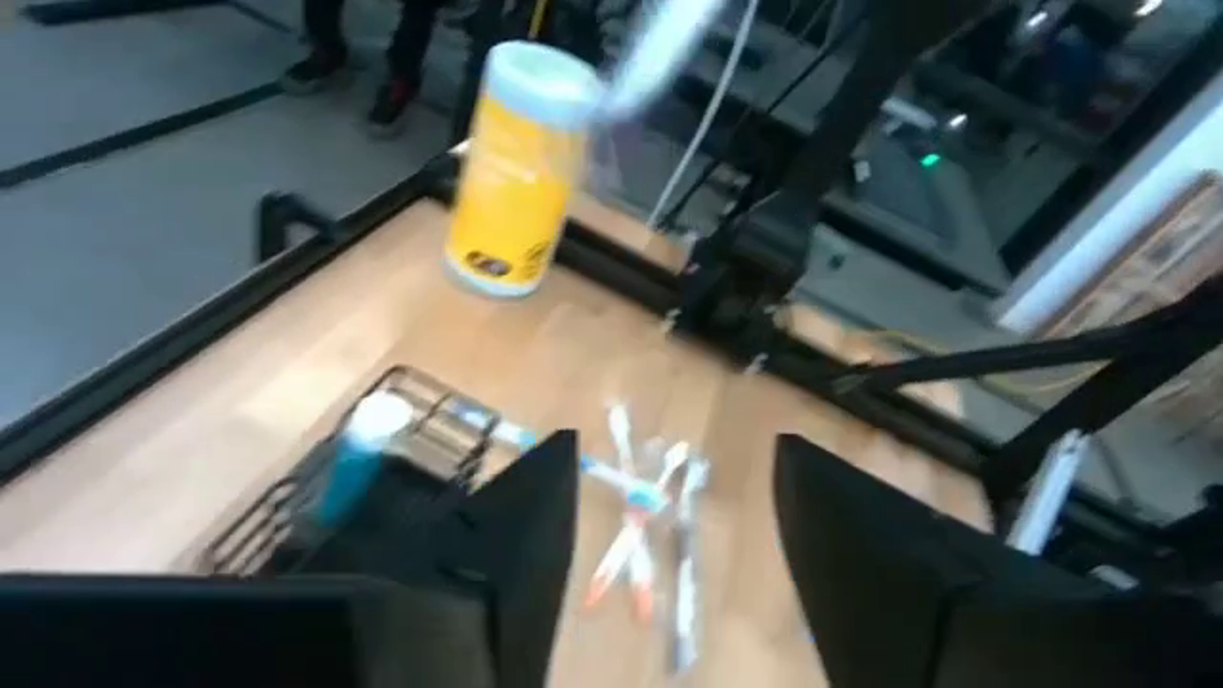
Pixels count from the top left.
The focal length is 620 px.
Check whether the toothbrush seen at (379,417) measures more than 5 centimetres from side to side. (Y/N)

N

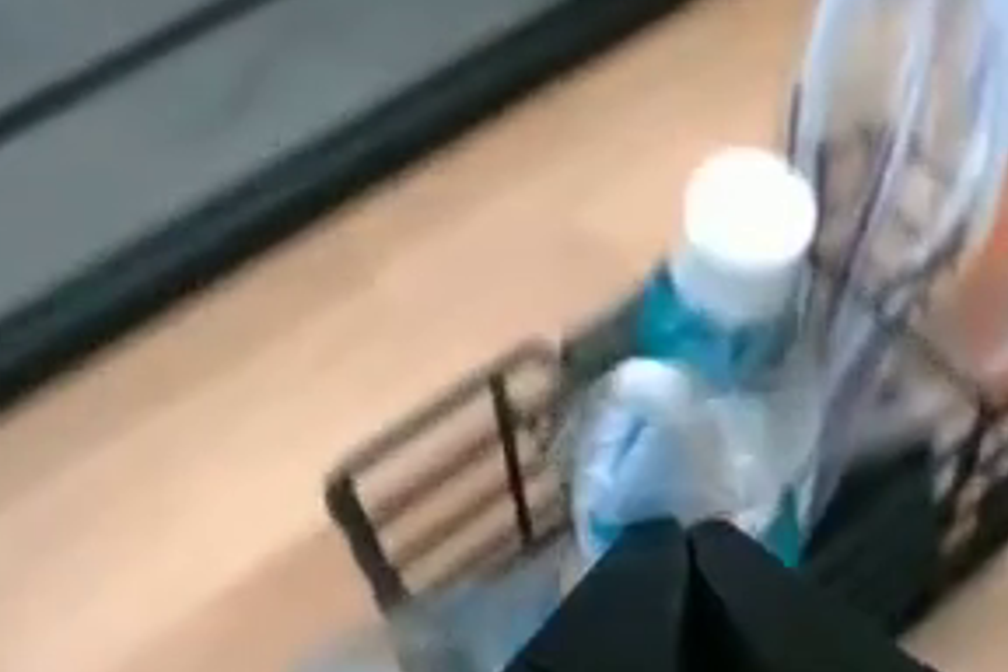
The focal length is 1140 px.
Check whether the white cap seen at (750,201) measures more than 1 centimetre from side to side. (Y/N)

Y

